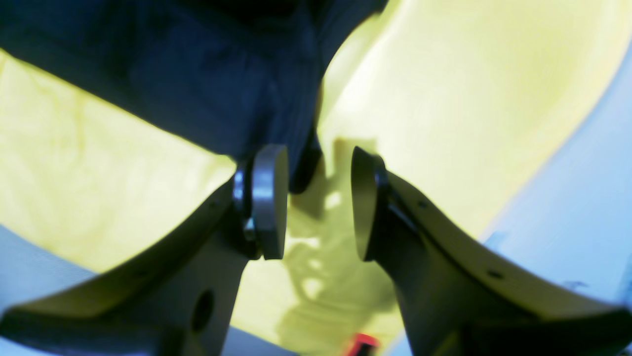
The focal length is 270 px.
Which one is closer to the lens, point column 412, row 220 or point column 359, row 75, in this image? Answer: point column 412, row 220
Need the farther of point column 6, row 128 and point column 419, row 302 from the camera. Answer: point column 6, row 128
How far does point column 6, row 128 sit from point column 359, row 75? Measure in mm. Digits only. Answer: 308
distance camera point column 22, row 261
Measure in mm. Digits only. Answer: 256
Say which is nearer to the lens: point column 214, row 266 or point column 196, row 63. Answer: point column 214, row 266
